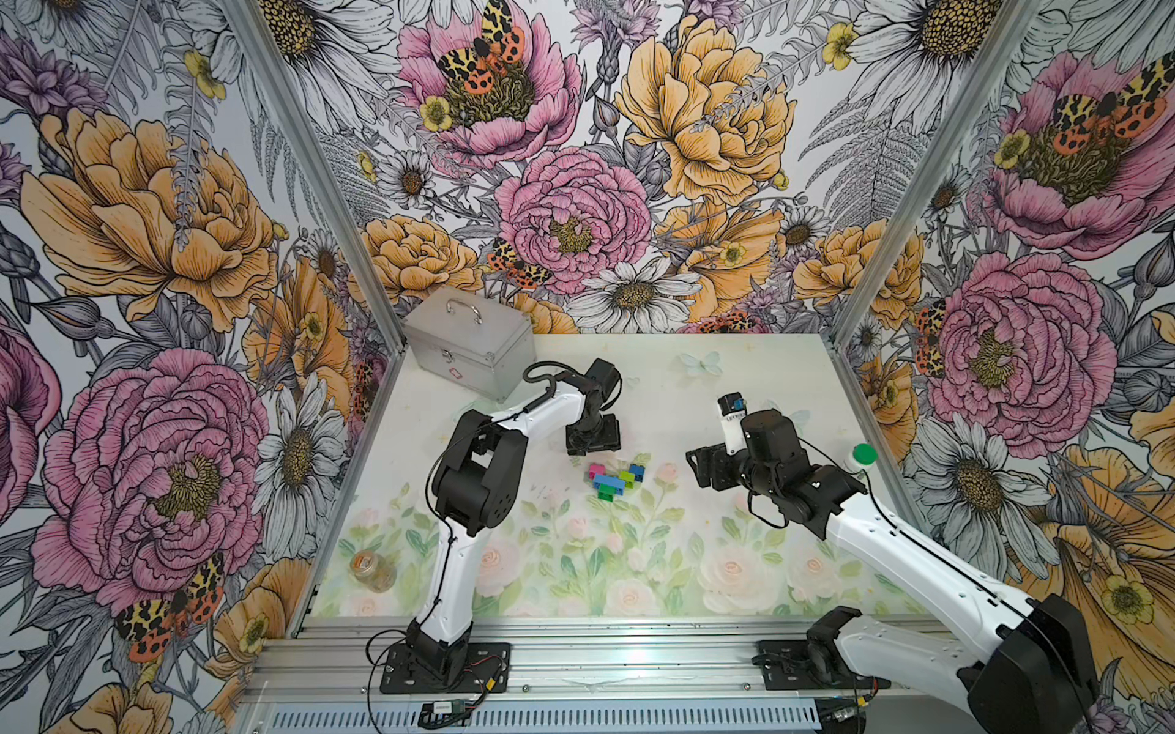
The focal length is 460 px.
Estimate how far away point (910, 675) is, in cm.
54.5
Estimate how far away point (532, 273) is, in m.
1.122
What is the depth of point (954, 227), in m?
0.879
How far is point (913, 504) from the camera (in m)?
0.994
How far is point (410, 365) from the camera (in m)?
1.172
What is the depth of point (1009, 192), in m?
0.762
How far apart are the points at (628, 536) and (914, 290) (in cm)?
79.4
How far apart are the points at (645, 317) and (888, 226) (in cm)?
58.2
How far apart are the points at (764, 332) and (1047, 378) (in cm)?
62.6
